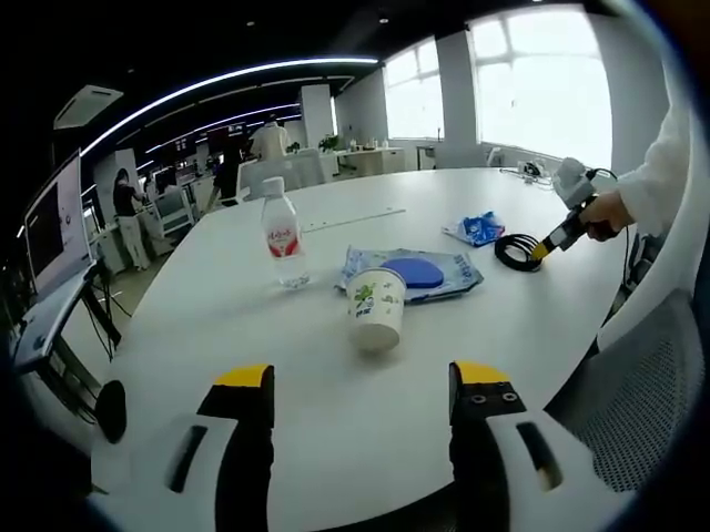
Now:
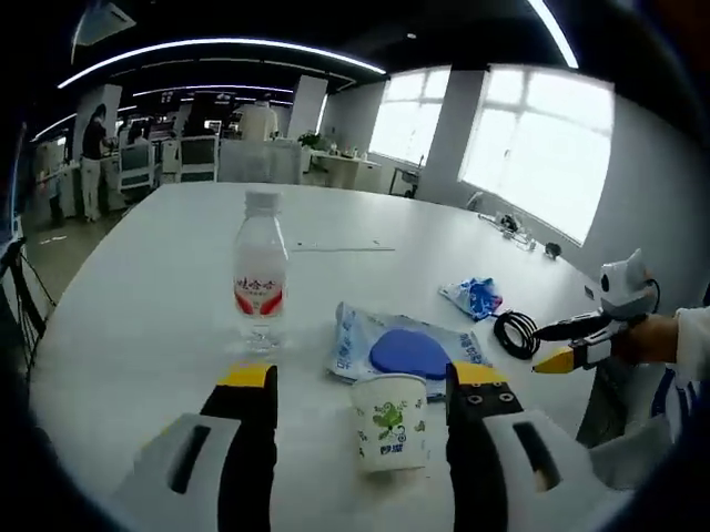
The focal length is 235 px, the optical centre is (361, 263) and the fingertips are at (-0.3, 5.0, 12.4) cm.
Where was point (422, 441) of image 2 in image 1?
[388, 309]
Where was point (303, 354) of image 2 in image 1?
[322, 285]
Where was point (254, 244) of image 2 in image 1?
[275, 216]
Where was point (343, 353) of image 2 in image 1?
[349, 276]
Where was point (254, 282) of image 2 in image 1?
[277, 232]
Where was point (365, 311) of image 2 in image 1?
[372, 251]
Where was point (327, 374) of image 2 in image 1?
[336, 291]
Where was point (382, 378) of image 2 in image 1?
[362, 273]
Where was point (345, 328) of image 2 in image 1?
[352, 261]
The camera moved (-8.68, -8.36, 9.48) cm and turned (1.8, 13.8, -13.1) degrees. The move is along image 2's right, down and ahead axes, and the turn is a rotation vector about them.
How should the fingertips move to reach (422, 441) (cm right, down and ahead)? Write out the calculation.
Same point in image 1: (388, 309)
Lens distortion: too large to triangulate
Depth by eye ≈ 13.6 cm
Right of the camera ≈ 4.6 cm
Down from the camera ≈ 13.6 cm
From the fingertips = (right, down, depth) - fingertips = (4.6, 13.6, 13.6) - (-0.3, 5.0, 12.4) = (4.9, 8.6, 1.2) cm
Between the fingers? no
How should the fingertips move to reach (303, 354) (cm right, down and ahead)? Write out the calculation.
Same point in image 1: (322, 285)
Lens distortion: too large to triangulate
Depth by eye ≈ 25.1 cm
Right of the camera ≈ -6.7 cm
Down from the camera ≈ 10.5 cm
From the fingertips = (right, down, depth) - fingertips = (-6.7, 10.5, 25.1) - (-0.3, 5.0, 12.4) = (-6.4, 5.5, 12.7) cm
Between the fingers? no
